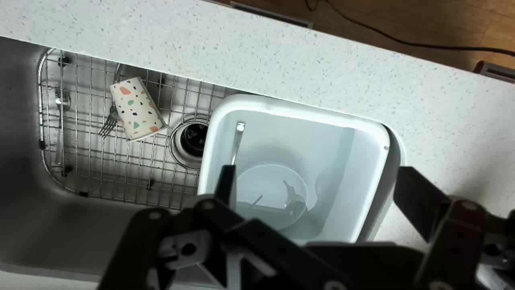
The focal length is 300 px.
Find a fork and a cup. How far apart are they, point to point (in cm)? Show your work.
Fork: at (109, 123), depth: about 64.9 cm
Cup: at (137, 109), depth: about 56.1 cm
Difference across the image: about 10.1 cm
Depth difference = 64.9 - 56.1 = 8.8 cm
Straight-line distance = sqrt(difference across the image^2 + depth difference^2) = sqrt(10.1^2 + 8.8^2) = 13.4 cm
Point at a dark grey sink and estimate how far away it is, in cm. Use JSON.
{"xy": [23, 168], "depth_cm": 62.4}
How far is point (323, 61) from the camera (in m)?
0.40
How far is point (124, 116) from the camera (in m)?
0.56
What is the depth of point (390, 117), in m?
0.45
